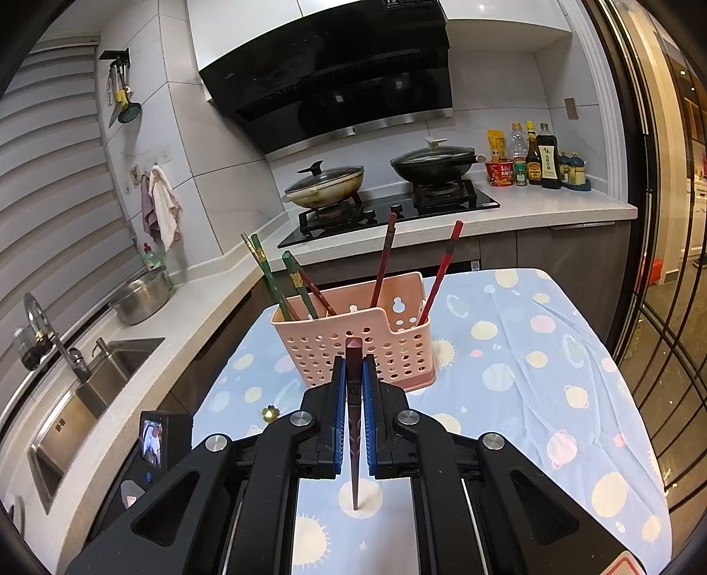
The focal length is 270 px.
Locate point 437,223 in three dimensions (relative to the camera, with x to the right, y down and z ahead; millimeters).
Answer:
(232, -208, 729)

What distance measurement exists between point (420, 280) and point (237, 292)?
22.21 inches

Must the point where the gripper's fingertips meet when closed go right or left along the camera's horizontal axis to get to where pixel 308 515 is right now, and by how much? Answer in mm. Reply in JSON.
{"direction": "left", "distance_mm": 53}

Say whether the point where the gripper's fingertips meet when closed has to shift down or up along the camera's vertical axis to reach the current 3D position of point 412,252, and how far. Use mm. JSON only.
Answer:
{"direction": "up", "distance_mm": 165}

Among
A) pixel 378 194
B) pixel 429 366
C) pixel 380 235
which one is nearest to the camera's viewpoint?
pixel 429 366

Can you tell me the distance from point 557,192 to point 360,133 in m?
0.885

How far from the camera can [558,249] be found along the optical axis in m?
0.671

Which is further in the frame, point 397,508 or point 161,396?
point 161,396

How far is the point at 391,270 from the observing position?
0.806 m

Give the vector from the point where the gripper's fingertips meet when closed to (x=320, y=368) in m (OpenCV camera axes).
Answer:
(-0.046, 0.056, 0.217)

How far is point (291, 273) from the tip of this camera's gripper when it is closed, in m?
0.145

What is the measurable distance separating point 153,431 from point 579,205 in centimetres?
109.0

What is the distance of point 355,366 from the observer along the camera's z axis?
11.2 centimetres

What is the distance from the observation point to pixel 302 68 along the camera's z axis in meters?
0.695

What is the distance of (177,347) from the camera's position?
505 millimetres

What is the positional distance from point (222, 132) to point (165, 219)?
431mm

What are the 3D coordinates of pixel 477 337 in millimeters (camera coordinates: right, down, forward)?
(196, 64, 404)

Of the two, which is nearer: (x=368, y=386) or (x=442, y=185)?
(x=368, y=386)

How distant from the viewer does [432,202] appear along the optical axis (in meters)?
0.885

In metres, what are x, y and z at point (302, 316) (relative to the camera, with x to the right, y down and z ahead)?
(-0.073, 0.026, 0.371)

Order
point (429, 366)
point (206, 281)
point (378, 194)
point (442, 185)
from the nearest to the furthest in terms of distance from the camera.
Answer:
point (429, 366)
point (206, 281)
point (442, 185)
point (378, 194)

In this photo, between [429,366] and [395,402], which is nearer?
[395,402]

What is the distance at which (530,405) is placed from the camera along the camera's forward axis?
272mm

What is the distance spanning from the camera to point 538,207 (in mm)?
671

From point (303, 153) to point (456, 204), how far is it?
78.6 cm

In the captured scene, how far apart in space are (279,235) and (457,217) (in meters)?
0.723

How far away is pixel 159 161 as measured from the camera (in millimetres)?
701
